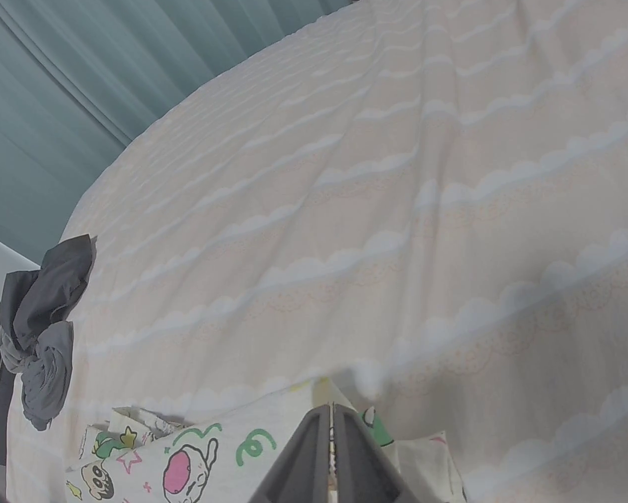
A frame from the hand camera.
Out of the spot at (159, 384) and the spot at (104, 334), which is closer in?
the spot at (159, 384)
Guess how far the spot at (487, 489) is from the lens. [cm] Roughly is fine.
7 centimeters
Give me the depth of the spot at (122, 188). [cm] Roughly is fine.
63 centimeters
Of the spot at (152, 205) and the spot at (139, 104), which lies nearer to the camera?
the spot at (152, 205)
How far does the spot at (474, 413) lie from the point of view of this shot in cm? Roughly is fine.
10 centimeters
